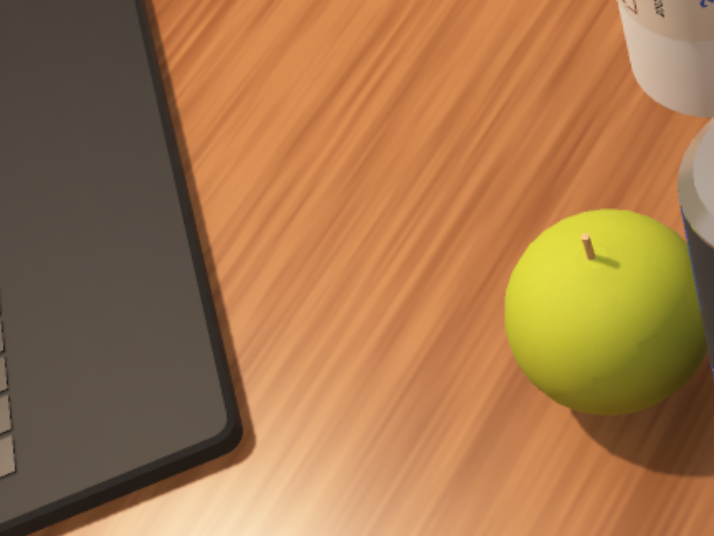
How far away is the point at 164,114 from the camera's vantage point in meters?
0.567

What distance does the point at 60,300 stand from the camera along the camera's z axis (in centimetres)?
52.0

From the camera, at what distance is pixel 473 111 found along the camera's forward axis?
525mm

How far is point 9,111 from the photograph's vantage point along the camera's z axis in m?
0.599

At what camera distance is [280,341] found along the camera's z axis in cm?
48.8

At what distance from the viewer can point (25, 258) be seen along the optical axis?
0.540 metres
